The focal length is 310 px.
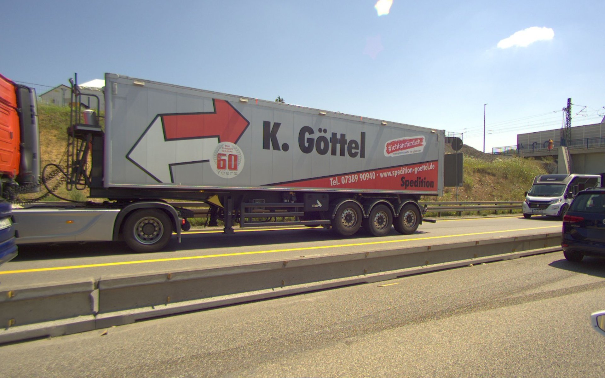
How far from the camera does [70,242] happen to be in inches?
298

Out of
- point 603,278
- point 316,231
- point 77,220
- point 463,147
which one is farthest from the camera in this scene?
point 463,147

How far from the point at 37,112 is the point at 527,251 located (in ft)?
40.5

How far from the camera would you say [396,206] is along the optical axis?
10.5 meters

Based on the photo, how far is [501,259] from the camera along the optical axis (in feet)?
22.6

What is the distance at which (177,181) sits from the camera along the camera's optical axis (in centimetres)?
716

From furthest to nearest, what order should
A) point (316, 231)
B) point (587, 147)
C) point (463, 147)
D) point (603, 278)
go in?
point (463, 147)
point (587, 147)
point (316, 231)
point (603, 278)

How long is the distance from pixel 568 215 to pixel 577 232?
357mm

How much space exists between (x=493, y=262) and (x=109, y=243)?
8653mm

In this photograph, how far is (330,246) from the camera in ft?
26.6

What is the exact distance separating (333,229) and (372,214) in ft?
5.31

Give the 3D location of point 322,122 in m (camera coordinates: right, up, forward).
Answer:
(0.51, 1.92, 8.96)

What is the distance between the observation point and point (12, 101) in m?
5.80

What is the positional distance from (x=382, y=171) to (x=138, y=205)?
23.2ft

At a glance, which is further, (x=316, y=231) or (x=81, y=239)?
(x=316, y=231)

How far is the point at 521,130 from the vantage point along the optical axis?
6110cm

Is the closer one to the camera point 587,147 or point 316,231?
point 316,231

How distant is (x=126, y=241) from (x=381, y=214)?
742cm

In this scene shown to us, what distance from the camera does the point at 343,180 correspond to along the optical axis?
9.42 meters

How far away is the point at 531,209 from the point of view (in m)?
18.8

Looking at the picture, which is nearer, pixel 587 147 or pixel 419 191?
pixel 419 191

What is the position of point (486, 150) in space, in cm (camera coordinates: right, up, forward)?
(3119, 670, 5339)

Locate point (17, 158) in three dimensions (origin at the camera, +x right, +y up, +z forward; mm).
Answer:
(-5445, 587, 5878)
